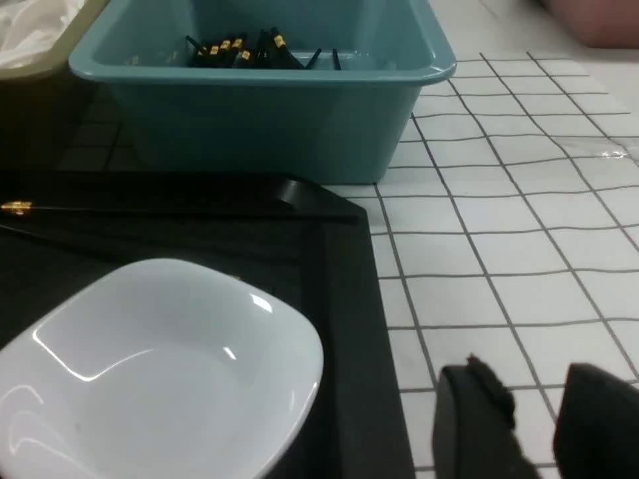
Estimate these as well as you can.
**Under 83 centimeters from the camera, the spot at 433,72? (Y/N)**
Y

**Tell me the distance between the black chopsticks @ 159,212 and the spot at 564,239. (in cm)**
25

